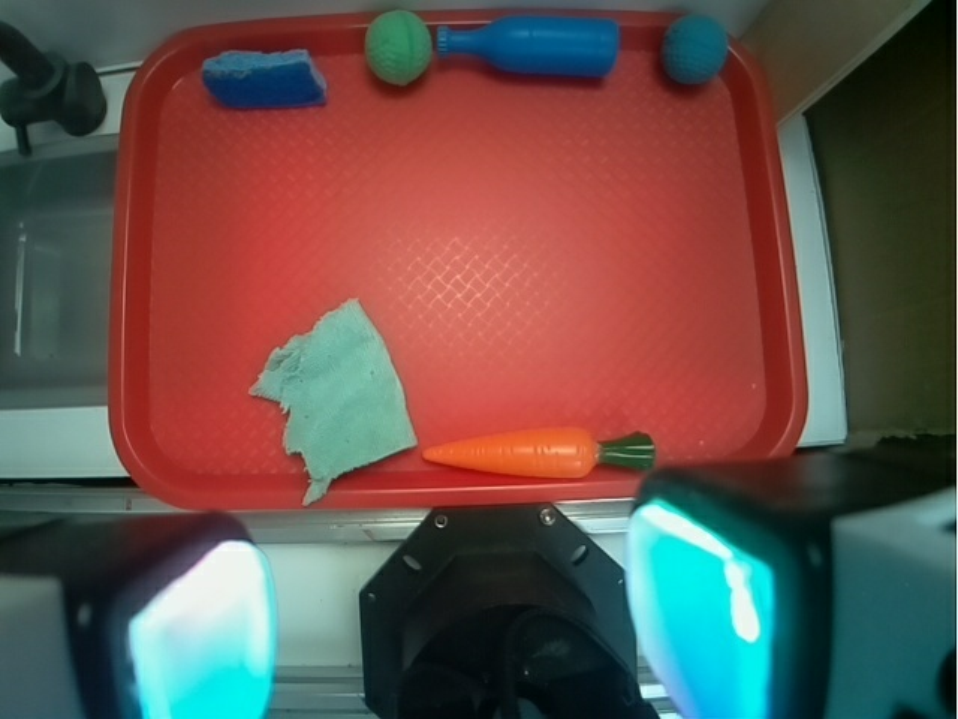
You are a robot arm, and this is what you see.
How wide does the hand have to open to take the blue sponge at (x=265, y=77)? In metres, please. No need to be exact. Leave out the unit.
0.03
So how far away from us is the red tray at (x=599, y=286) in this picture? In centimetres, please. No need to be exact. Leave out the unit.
30
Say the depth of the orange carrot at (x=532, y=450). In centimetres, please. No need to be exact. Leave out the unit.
28
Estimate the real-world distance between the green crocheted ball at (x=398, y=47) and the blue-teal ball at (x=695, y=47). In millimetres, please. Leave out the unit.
177
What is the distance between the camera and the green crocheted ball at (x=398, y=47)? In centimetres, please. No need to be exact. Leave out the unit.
28
